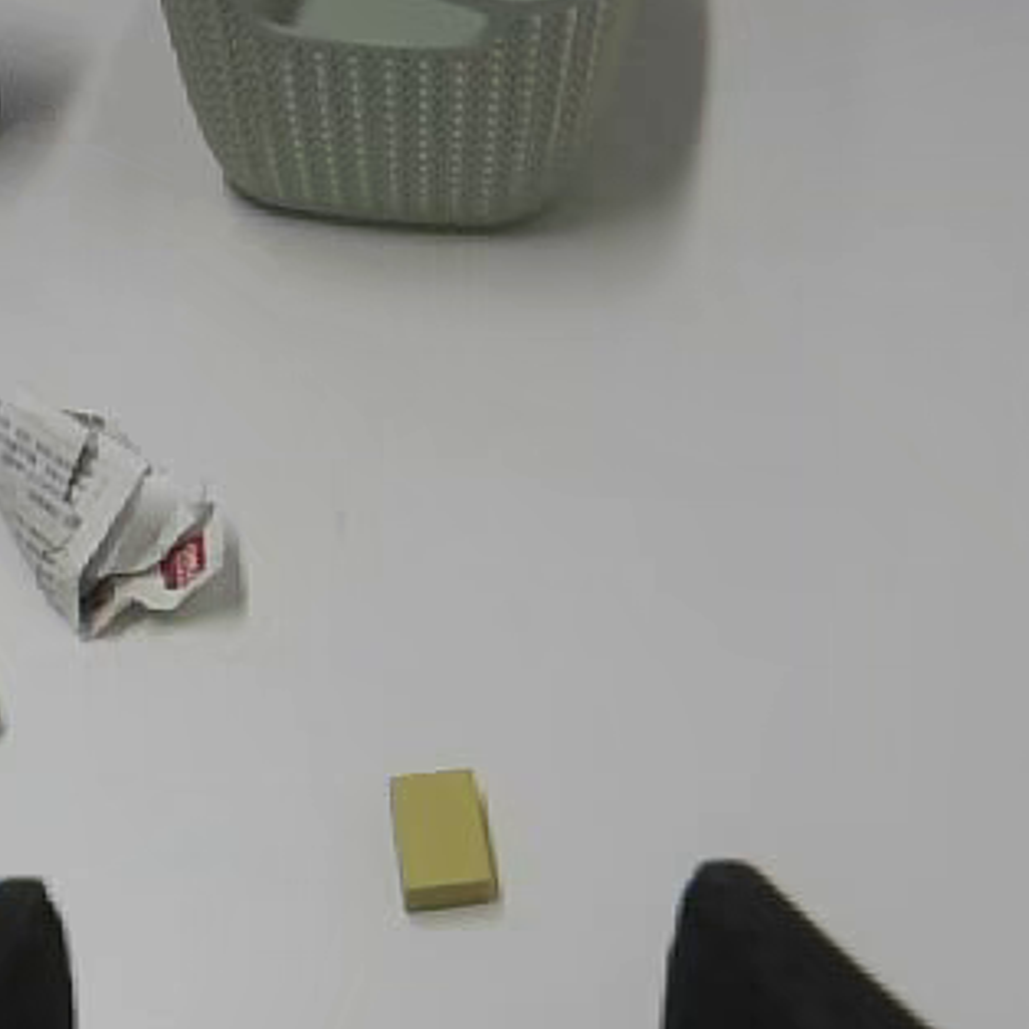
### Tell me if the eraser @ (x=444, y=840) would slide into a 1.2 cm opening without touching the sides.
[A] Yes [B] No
B

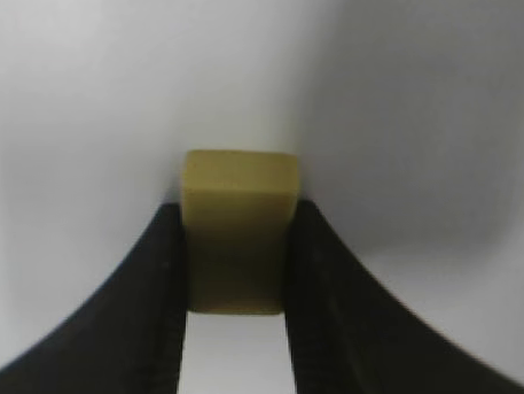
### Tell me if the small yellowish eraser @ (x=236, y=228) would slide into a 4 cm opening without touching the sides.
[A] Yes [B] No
A

